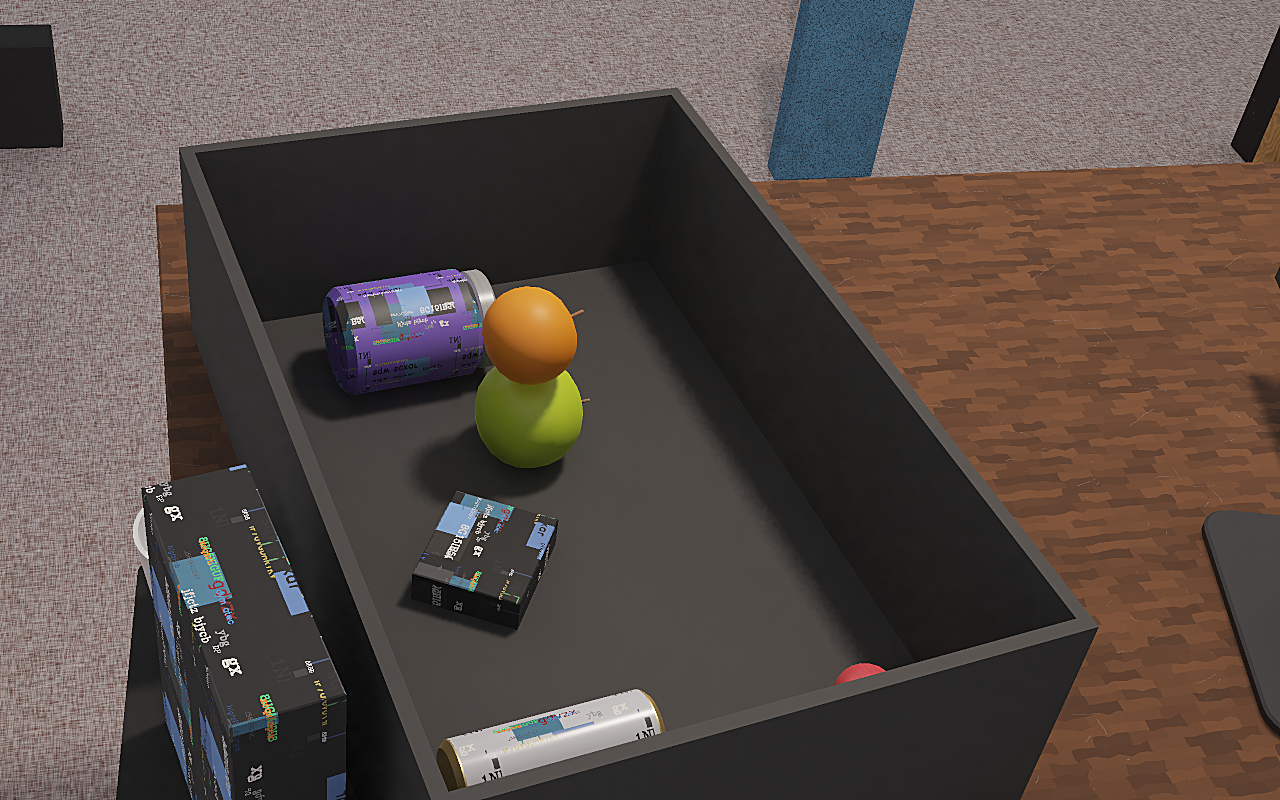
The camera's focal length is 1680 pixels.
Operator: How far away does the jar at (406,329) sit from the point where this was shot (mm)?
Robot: 1247 millimetres
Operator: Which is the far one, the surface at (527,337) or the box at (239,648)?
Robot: The surface at (527,337)
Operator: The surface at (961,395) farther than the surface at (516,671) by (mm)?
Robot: 276 millimetres
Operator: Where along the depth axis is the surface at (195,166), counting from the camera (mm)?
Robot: 1202 millimetres
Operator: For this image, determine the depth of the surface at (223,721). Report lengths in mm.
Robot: 815 millimetres
